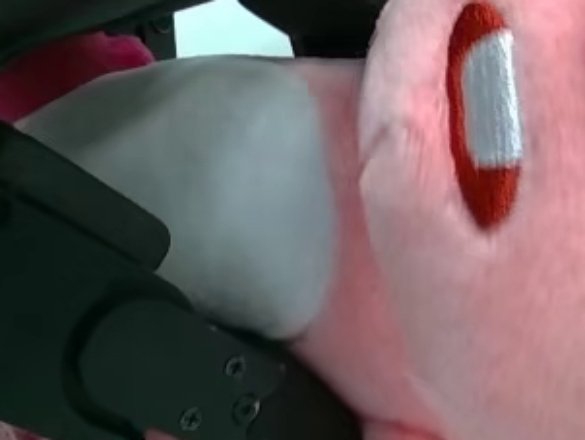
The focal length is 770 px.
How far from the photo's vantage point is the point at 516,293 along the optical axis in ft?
0.24

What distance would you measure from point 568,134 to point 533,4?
0.01 meters

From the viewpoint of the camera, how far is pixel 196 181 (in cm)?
9.6

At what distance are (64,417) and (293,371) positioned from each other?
0.095 feet

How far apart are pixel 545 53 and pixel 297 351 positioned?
5.2cm

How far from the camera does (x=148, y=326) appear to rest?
8.8 cm

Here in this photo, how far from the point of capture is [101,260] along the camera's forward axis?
0.282 ft

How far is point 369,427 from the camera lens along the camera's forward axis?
10.9cm

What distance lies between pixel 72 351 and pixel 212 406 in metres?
0.02

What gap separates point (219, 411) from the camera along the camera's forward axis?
9.5 centimetres

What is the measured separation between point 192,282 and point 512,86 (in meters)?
0.05

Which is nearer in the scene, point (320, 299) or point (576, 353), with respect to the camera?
point (576, 353)

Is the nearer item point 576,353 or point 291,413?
point 576,353

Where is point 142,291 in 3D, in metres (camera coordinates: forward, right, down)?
(0.089, -0.017, 0.008)

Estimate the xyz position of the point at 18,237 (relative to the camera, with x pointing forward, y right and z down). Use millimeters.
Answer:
(81, -28, 2)

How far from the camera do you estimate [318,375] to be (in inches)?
4.12

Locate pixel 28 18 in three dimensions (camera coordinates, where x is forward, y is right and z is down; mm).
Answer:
(69, -24, -18)

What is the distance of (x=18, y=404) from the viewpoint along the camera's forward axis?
8.5 centimetres

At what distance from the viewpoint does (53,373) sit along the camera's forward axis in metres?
0.09
